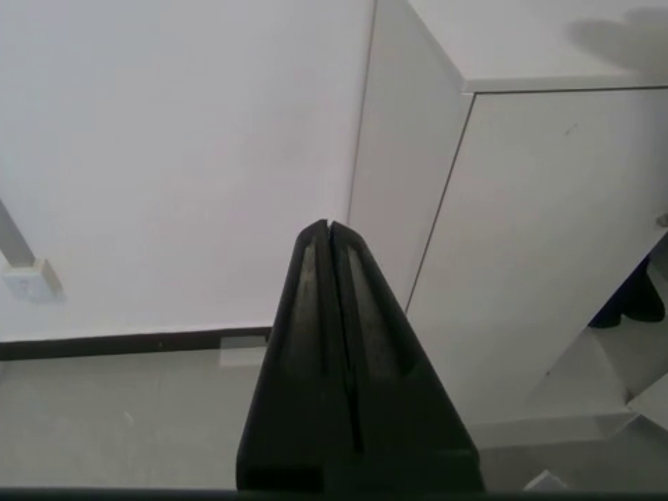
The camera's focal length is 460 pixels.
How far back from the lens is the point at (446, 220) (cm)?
40.5 centimetres or so.

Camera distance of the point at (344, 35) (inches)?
22.5 inches, roughly.

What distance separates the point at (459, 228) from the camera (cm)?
Roughly 41.7 centimetres from the viewpoint.

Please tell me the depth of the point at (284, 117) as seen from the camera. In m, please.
0.637 metres from the camera.

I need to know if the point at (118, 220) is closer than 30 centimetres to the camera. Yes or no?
no

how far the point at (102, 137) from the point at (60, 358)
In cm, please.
It's about 60.4 centimetres.

